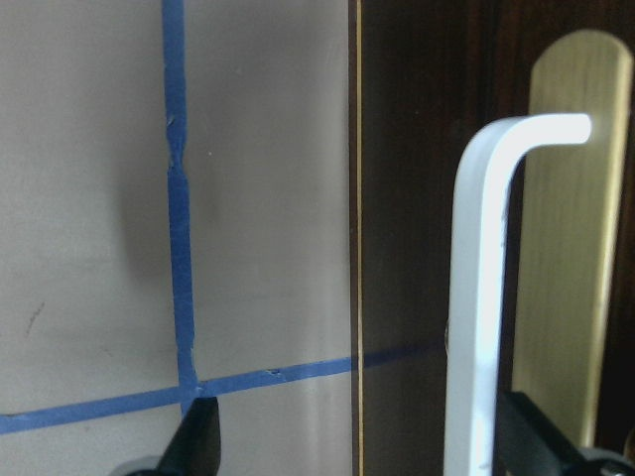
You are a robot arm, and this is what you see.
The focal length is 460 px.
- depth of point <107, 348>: 24.0 cm.
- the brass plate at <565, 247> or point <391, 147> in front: The brass plate at <565, 247>.
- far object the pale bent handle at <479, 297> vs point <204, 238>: Point <204, 238>.
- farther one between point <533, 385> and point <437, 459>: Point <437, 459>.
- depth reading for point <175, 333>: 25.2 cm.
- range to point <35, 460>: 23.7 cm.
